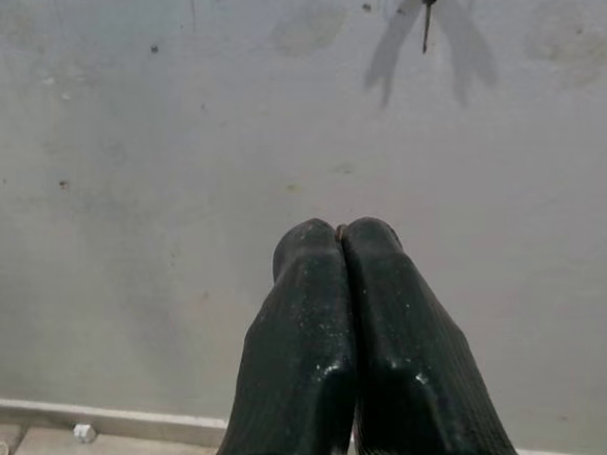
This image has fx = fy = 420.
Question: distance camera the spot at (122, 244)
Report lengths in centimetres.
Answer: 65.3

Question: Depth to the spot at (338, 331), please. Report lengths in centimetres.
Answer: 6.2

Question: please estimate depth for the spot at (559, 150)
Report lengths in centimetres.
Answer: 47.8

Question: depth from camera for the spot at (362, 22)
Report lengths in centimetres.
Answer: 43.0

Question: Say which is more distant from the camera: the spot at (324, 284) or the spot at (10, 140).
Answer: spot at (10, 140)

Question: Tell me how far into the scene the spot at (366, 125) sits, measured from the camera. Report lengths in centimetres.
Answer: 49.0

